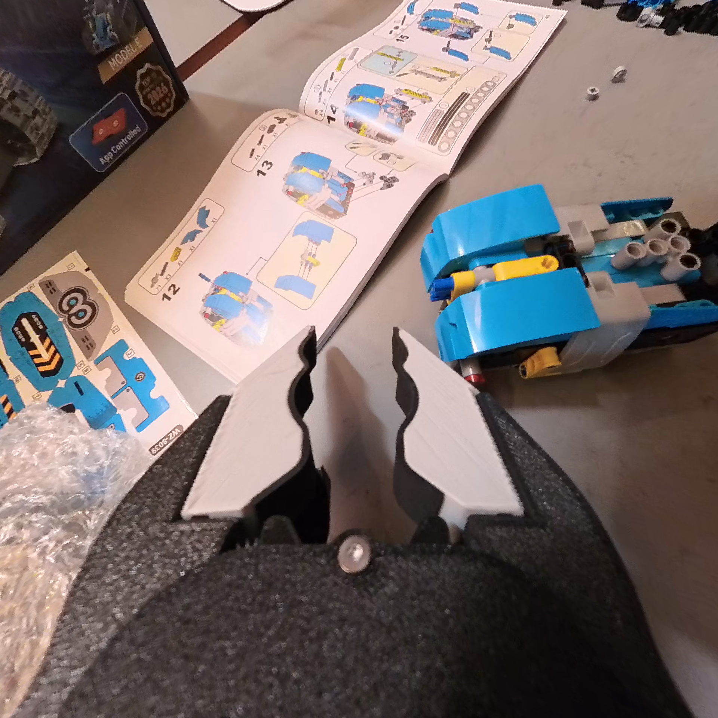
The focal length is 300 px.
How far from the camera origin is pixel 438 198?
0.635 ft

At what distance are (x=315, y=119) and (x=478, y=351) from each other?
22.1cm

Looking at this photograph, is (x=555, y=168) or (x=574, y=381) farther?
(x=555, y=168)

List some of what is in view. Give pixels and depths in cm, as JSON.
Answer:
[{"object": "open instruction booklet", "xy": [310, 194], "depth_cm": 18.4}, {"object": "grey table", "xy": [621, 449], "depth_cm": 13.8}, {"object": "dark box", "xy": [77, 97], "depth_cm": 19.1}, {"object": "sticker sheet", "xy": [77, 341], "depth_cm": 18.3}]

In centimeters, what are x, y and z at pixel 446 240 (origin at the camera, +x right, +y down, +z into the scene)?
(3.6, -4.9, 12.4)

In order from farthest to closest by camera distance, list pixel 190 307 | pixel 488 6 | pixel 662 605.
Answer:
1. pixel 488 6
2. pixel 190 307
3. pixel 662 605

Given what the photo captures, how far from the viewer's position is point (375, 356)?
0.163 meters

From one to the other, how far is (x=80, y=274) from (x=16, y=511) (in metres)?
0.153

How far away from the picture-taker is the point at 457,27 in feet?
0.788

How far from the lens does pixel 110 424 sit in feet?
0.541

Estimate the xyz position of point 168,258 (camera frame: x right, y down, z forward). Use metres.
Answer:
(-0.121, -0.064, 0.191)

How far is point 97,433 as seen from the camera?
14.2 centimetres

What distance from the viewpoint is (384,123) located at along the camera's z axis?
0.668 ft

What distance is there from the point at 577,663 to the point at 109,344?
0.232 metres

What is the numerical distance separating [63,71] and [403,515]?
0.316 metres

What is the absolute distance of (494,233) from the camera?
0.386ft

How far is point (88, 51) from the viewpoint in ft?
0.604

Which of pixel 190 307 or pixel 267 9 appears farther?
pixel 267 9
